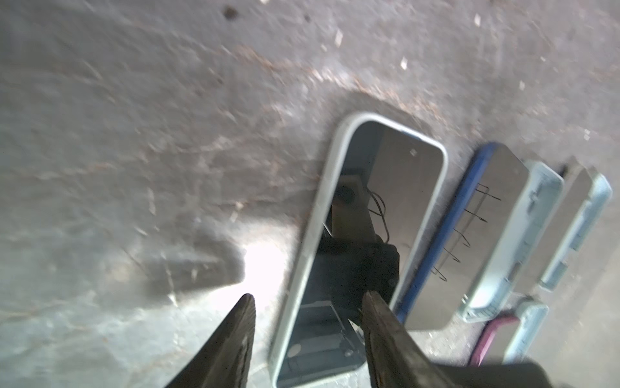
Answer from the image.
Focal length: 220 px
Current distance from fingertips to the phone, in cm? 7.4
